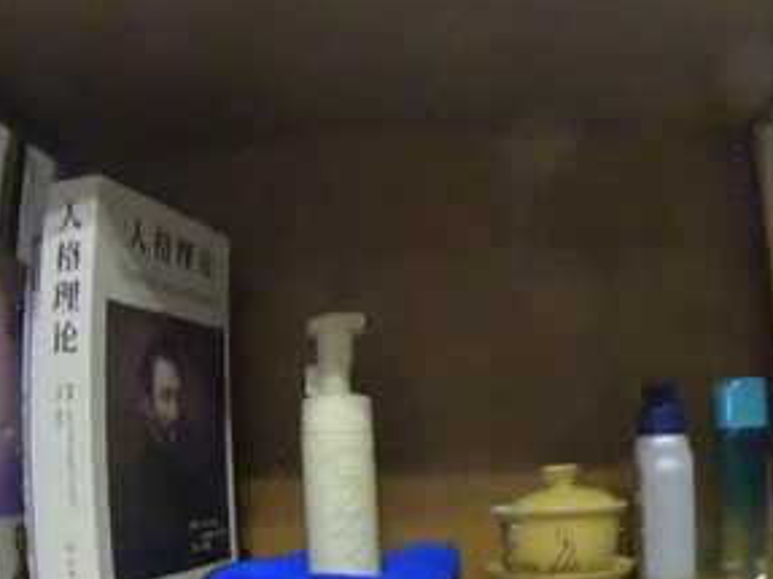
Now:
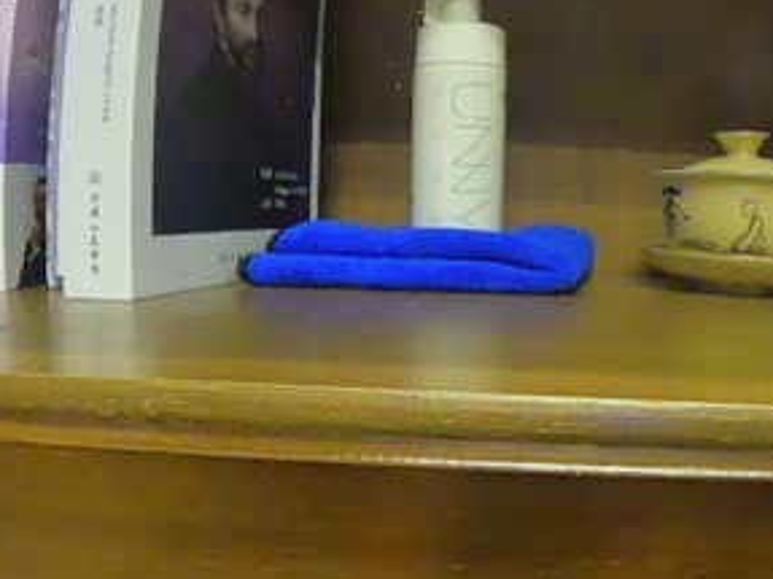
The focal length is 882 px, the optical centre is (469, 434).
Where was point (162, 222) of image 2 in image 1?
[121, 577]
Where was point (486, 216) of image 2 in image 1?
[365, 554]
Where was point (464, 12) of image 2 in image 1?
[336, 385]
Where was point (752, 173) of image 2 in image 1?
[565, 508]
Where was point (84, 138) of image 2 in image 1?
[58, 516]
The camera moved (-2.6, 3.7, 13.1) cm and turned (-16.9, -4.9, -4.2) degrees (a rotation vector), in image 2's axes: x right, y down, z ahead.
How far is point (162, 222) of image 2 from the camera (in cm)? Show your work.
Same point in image 1: (121, 577)
Lens distortion: too large to triangulate
Estimated depth ≈ 32.0 cm
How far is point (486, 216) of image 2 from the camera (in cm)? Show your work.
Same point in image 1: (365, 554)
Lens distortion: too large to triangulate
Estimated depth ≈ 39.9 cm
